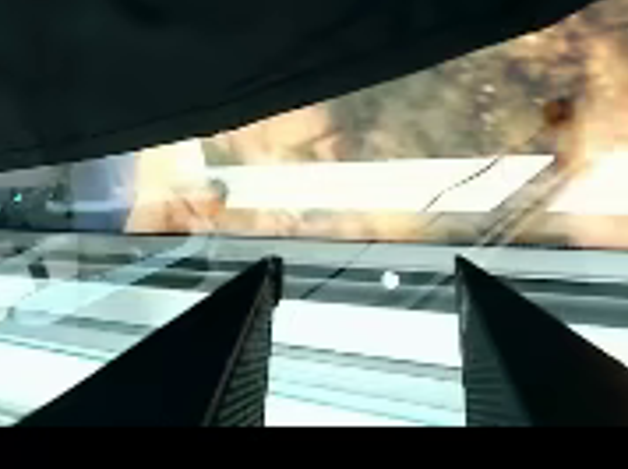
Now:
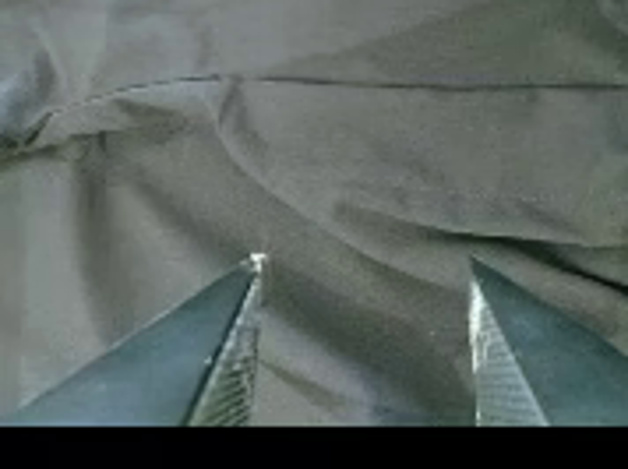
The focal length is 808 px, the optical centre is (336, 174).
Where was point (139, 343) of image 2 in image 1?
on the gripper
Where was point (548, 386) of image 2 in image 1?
on the gripper
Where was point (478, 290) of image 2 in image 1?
on the gripper
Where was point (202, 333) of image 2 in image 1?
on the gripper
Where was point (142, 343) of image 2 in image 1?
on the gripper
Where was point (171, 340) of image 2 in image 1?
on the gripper
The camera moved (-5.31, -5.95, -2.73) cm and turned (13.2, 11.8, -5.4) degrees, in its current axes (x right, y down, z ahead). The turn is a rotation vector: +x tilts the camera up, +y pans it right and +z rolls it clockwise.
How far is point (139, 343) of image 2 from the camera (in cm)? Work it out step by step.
Match in image 1: it moves with the camera, so can't triangulate
Depth by eye ≈ 12.1 cm
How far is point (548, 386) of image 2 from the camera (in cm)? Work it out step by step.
Match in image 1: it moves with the camera, so can't triangulate
Depth by eye ≈ 12.0 cm
